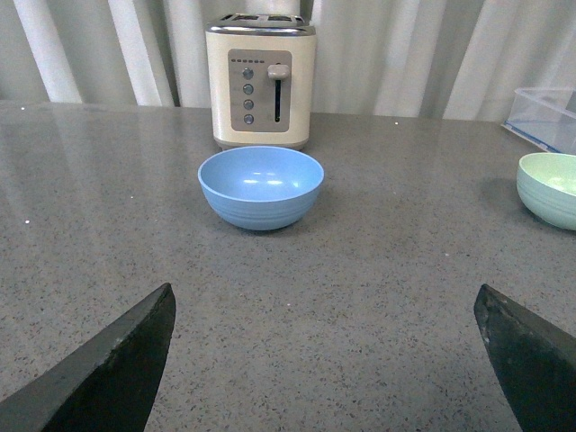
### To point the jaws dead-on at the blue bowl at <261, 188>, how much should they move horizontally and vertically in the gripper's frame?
It's 0.041 m left and 0.122 m down.

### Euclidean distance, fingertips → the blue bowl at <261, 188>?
Something like 0.361 m.

